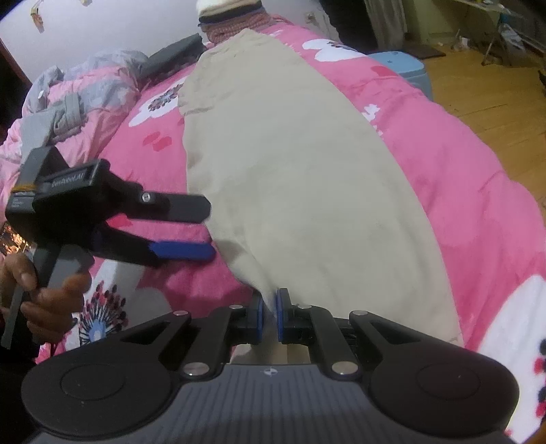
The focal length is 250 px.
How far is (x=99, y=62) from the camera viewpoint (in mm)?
668

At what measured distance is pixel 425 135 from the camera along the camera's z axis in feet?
0.69

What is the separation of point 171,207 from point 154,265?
0.11 metres

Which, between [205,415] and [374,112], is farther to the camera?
[374,112]

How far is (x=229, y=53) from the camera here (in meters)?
0.55

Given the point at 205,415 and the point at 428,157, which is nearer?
the point at 205,415

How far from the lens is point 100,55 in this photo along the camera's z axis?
67.7cm

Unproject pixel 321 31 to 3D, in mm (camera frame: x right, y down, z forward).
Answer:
(404, -1604, 1515)

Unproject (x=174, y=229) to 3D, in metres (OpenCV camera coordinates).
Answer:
(-0.110, -0.006, 0.274)

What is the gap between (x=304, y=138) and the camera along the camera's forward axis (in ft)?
0.83

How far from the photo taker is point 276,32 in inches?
23.19

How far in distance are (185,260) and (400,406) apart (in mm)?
228

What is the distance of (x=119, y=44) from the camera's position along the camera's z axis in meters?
1.24

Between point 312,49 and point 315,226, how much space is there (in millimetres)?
433

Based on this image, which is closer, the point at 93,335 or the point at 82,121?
the point at 93,335

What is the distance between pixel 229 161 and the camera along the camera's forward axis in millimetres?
281

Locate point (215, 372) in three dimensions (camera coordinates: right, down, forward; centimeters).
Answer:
(-1.4, 3.6, 5.8)

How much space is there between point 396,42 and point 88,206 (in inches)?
78.27

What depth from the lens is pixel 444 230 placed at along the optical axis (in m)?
0.16

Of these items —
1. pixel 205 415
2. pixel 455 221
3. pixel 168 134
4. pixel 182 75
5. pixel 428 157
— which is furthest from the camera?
pixel 182 75

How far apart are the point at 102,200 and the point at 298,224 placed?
0.482 feet

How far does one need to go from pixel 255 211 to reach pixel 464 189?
0.19 m

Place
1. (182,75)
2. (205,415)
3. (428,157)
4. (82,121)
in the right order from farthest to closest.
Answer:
(182,75), (82,121), (428,157), (205,415)
